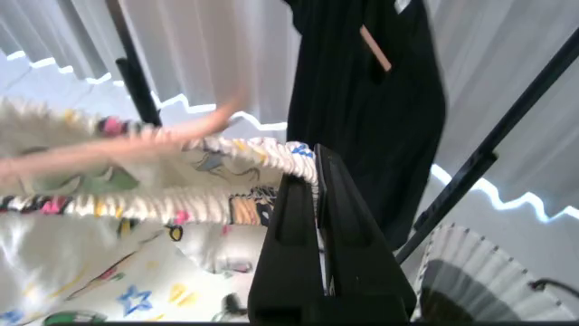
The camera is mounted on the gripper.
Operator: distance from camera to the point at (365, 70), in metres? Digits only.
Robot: 0.40
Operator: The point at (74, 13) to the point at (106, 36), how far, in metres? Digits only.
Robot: 0.20
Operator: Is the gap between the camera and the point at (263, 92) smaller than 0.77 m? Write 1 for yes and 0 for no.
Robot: 0
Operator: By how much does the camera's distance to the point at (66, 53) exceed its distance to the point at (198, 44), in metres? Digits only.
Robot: 0.32
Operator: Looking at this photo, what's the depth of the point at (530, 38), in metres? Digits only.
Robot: 0.80
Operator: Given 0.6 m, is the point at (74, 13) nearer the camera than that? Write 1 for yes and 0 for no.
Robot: 0
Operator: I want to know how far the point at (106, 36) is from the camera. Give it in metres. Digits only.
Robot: 1.34
